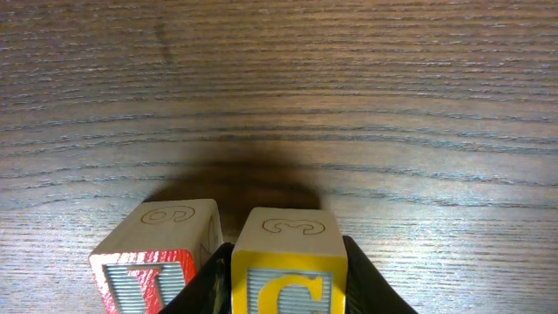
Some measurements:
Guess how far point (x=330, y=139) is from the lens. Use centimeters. 9.7 centimeters
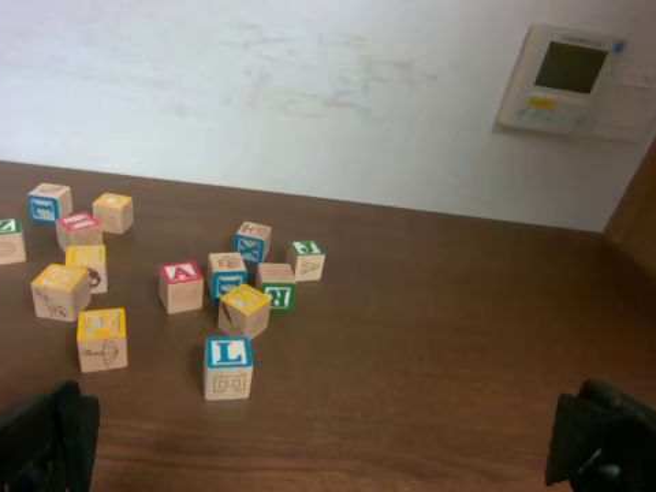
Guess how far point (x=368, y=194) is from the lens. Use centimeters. 66.2 centimeters
